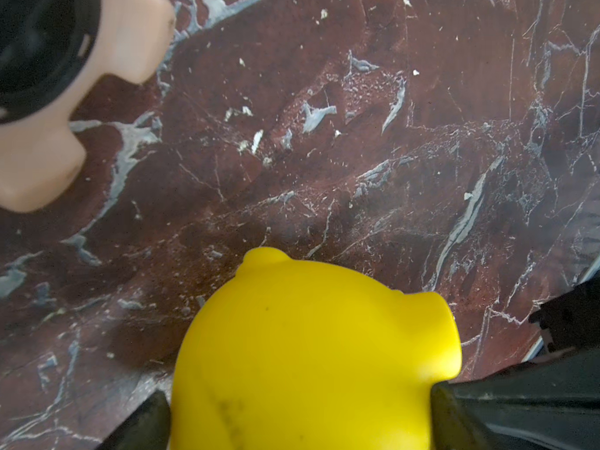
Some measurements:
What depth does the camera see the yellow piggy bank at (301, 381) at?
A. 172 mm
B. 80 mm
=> B.
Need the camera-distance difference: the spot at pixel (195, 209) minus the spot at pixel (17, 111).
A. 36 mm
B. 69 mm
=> B.
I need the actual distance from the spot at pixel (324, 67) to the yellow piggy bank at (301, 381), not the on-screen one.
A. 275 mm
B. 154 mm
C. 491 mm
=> B.
